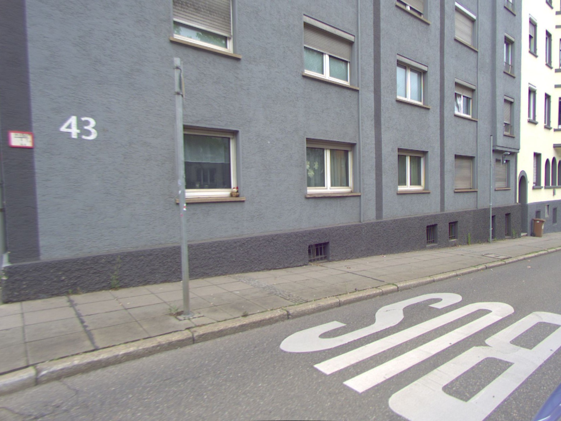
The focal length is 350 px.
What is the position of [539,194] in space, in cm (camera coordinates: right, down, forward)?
(1396, -85, 1821)

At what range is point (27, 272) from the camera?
476 cm

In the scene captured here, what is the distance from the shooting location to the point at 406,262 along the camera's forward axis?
838 cm

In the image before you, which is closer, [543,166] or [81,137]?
[81,137]

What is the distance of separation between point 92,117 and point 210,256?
2836mm

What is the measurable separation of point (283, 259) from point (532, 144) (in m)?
16.8

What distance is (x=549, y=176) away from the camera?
783 inches

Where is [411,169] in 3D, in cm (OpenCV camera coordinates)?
(427, -129, 1116)

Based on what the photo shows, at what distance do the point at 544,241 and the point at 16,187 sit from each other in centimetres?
1746

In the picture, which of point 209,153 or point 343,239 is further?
point 343,239

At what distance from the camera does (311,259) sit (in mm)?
8163

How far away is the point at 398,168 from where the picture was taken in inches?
398

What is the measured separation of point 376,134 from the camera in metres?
9.44

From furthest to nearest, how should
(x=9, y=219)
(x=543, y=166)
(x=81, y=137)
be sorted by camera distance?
(x=543, y=166), (x=81, y=137), (x=9, y=219)

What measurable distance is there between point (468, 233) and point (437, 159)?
3337 millimetres

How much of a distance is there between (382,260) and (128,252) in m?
5.73

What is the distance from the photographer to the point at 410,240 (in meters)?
10.4

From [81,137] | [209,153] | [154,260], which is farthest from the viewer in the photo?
[209,153]

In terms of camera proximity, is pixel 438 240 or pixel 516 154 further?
pixel 516 154

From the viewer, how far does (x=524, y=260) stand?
9961mm

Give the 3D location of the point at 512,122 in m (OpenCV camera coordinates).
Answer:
(10.47, -3.82, 15.27)

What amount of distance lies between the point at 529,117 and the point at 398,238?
12.5 meters

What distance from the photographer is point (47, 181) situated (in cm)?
493
